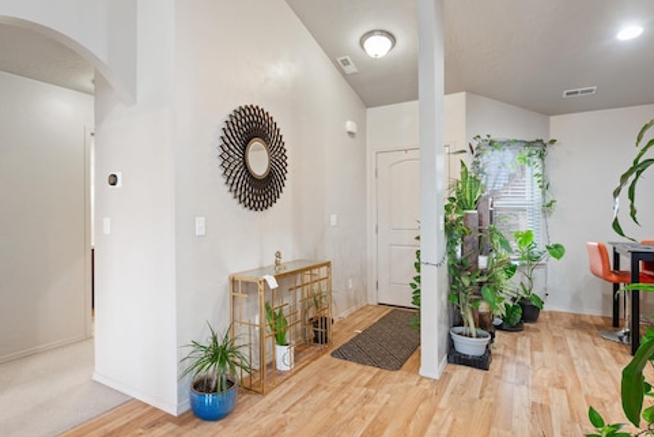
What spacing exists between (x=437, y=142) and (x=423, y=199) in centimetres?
42

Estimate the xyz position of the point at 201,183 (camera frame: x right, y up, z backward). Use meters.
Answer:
(-0.82, 0.23, -2.43)

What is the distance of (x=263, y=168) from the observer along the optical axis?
118 inches

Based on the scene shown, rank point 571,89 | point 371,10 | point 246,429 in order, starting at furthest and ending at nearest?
point 571,89
point 371,10
point 246,429

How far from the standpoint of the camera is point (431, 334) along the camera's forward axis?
2824 millimetres

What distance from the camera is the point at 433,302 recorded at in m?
2.82

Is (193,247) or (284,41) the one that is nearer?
(193,247)

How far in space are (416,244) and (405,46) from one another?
2144mm

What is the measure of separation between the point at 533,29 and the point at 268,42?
214 centimetres

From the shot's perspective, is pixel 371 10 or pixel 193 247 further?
pixel 371 10

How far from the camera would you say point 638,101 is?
426 centimetres

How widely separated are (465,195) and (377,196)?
1632 mm

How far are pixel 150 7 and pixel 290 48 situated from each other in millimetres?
1308

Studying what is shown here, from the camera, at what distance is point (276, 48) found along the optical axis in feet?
10.5

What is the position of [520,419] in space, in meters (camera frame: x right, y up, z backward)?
(1.10, -1.16, -2.31)

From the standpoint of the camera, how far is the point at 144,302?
238 cm

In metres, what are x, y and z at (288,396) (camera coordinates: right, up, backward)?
(-0.26, -1.17, -2.51)

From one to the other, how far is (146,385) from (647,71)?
486 centimetres

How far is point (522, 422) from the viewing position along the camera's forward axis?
2.28 m

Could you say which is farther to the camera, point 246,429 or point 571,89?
point 571,89

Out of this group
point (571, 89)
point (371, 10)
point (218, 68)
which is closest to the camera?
point (218, 68)

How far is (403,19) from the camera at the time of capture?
3.32 m

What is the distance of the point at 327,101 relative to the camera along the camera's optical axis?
3959 millimetres
